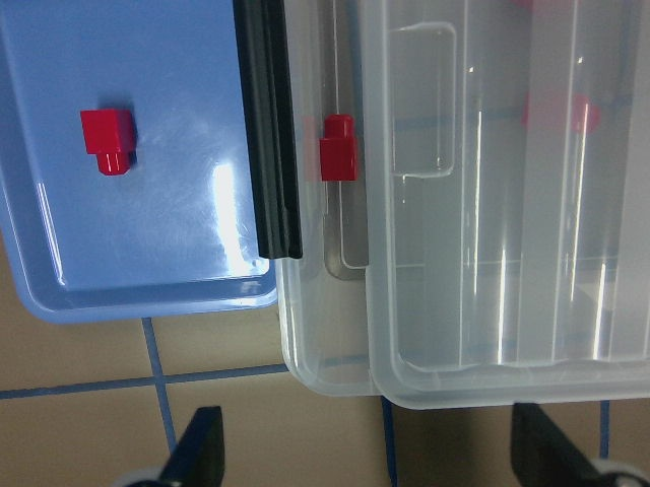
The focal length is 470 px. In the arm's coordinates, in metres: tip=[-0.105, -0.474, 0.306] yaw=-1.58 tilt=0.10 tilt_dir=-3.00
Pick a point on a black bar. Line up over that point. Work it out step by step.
Black bar: at (260, 27)
Where the gripper would land: (337, 238)
Offset right in the image ≈ -0.043 m
Offset up in the image ≈ 0.152 m
Image right, in the arm's axes = (cos(yaw), sin(yaw)) = (cos(-1.58), sin(-1.58)) = (-0.009, -1.000)
Image up, in the arm's axes = (-sin(yaw), cos(yaw)) = (1.000, -0.009)
Move = offset right × image right + offset up × image up = -0.043 × (-0.009, -1.000) + 0.152 × (1.000, -0.009) = (0.152, 0.042) m
Target = tip + move = (-0.105, -0.474) + (0.152, 0.042) = (0.047, -0.432) m
Distance to move = √(0.152² + 0.042²) = 0.158 m
Already lined up (within 0.02 m)? 0.158 ≥ 0.02, so no
